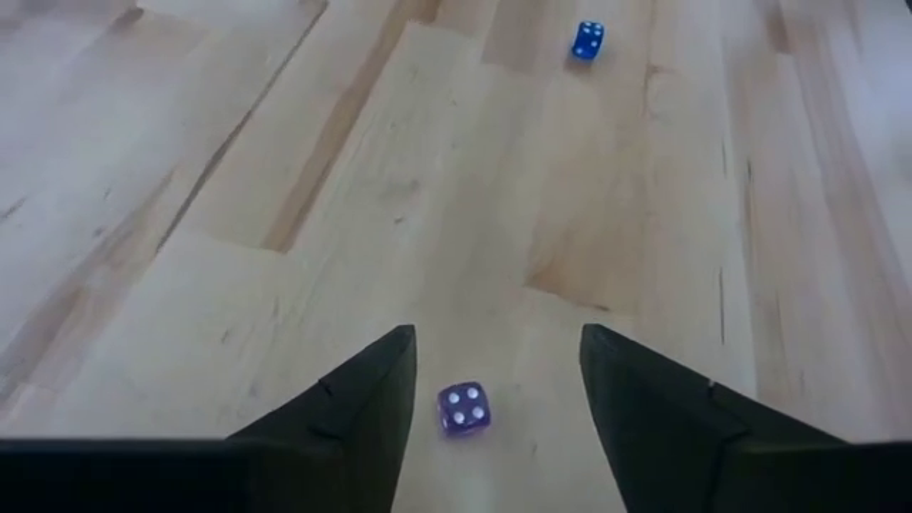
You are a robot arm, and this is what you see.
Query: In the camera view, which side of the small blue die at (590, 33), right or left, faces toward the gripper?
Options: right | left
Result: left
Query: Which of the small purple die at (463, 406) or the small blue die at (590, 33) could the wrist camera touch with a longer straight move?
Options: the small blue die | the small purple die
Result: the small blue die
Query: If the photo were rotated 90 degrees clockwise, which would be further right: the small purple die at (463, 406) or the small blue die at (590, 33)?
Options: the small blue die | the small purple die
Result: the small blue die
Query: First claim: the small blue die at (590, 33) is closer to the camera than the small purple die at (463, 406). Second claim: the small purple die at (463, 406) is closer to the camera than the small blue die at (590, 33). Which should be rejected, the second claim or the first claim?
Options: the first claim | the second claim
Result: the first claim
